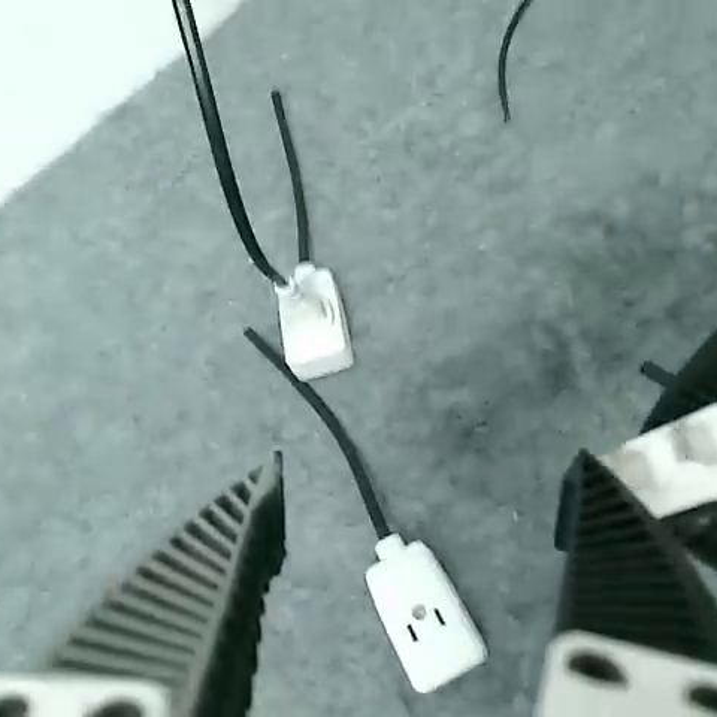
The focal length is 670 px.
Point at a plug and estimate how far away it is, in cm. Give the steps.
Location: (438, 643)
Opposite edges: (384, 538), (455, 678)
Apparent size = sqrt((455 - 384)^2 + (678 - 538)^2) = 157 px
True size: about 5.7 cm
Distance = focal length * true size / apparent size = 670 * 5.7 / 157 = 24.3 cm
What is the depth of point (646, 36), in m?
0.36
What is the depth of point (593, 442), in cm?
28.0
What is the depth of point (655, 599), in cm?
8.7
